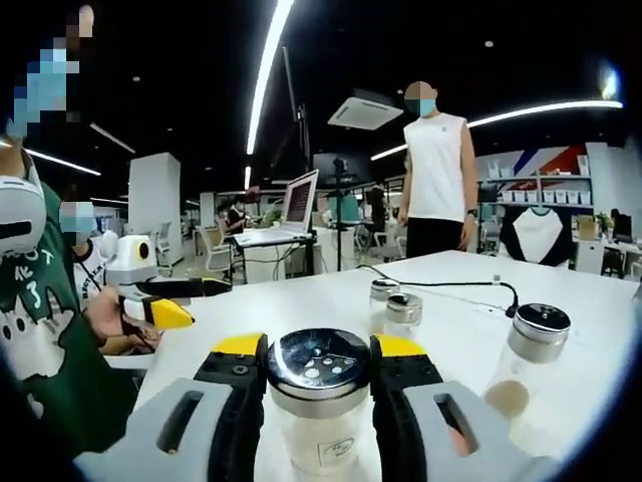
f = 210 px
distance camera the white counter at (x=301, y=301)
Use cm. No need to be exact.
About 47 centimeters.
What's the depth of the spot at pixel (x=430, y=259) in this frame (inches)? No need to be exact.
Estimated at 32 inches.
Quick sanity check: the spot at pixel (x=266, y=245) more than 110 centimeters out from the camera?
no
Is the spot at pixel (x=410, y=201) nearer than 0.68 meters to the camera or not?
no
